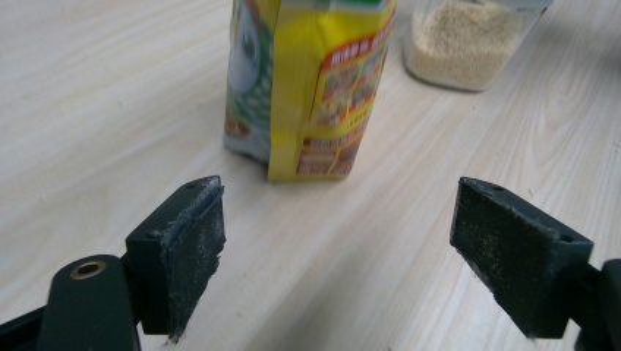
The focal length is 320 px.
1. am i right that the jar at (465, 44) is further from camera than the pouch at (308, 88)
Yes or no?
yes
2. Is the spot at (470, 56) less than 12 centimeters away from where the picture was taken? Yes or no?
no
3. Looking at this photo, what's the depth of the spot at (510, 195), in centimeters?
8.3 centimeters
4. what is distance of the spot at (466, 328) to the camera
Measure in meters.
0.142 meters
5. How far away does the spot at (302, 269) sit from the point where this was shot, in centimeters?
15.0 centimeters
